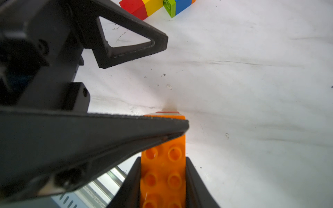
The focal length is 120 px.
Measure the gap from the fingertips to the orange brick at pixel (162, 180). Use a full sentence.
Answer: Distance from the claw tips to the orange brick at pixel (162, 180) is estimated at 2.1 centimetres.
